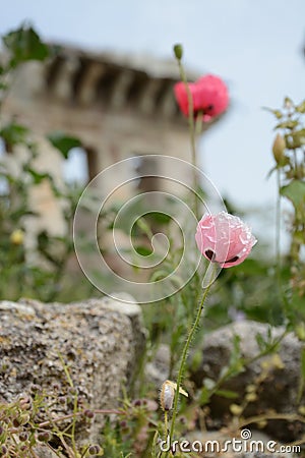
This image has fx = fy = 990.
Straight-line distance, the pink poppy flower @ column 224, row 239 to the green stem @ column 184, row 361: 106mm.
The photo places the pink poppy flower @ column 224, row 239 at a depth of 804mm.
The actual distance between pixel column 65, row 366 and pixel column 97, row 310 is close to 113mm.
The real-world distance between pixel column 196, row 90 and pixel column 190, row 92 is approximately 18mm.
